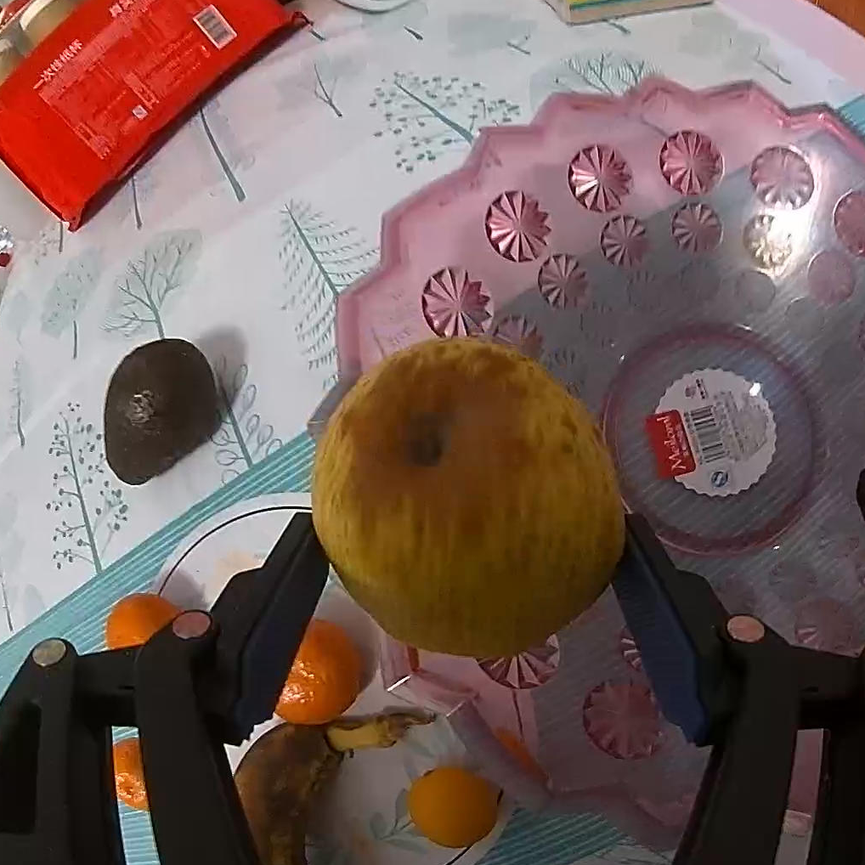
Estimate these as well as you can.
### What gripper opening do I need for the yellow fruit located at [466, 498]?
~6.2cm

### What is the distance between the camera and the white floral plate?
~17.2cm

### Is it the yellow fruit located at [466, 498] or the red package located at [84, 107] that's farther from the camera?
the red package

